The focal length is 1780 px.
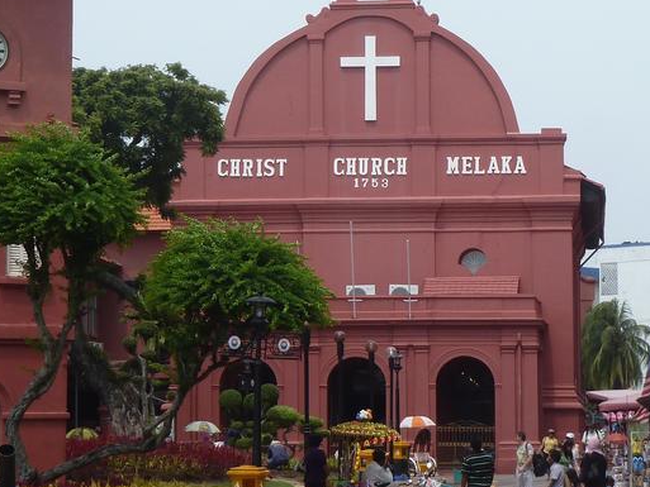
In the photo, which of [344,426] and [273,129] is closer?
[344,426]

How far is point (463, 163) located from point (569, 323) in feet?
20.4

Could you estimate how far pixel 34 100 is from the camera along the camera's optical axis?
3201 cm

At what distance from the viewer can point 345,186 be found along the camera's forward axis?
191 feet

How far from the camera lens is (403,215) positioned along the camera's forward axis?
190 ft

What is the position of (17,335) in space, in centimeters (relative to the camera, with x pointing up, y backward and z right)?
(-162, -3132, -541)

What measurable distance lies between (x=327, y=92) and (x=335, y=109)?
0.62m

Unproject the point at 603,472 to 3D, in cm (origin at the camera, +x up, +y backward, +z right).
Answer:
(-391, -3042, 475)

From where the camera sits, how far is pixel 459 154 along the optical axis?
191 feet

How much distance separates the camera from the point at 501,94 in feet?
191

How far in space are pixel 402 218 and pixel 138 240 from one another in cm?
969

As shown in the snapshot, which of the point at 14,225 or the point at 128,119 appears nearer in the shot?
the point at 14,225

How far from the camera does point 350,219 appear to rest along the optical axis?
58.0 m

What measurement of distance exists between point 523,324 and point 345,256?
644 centimetres

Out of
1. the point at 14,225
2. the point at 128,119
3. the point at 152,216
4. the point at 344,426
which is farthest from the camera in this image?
the point at 152,216

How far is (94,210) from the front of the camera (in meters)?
28.4

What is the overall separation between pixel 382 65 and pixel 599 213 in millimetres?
13917

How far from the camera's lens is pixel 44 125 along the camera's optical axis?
1193 inches

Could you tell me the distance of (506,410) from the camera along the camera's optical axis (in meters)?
54.9

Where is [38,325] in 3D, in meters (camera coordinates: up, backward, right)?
(-1.37, -29.59, -4.76)

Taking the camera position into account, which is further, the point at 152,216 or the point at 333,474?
the point at 152,216

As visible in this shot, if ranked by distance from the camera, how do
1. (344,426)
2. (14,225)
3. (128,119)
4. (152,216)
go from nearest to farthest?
(14,225) < (344,426) < (128,119) < (152,216)

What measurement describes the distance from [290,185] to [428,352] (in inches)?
295
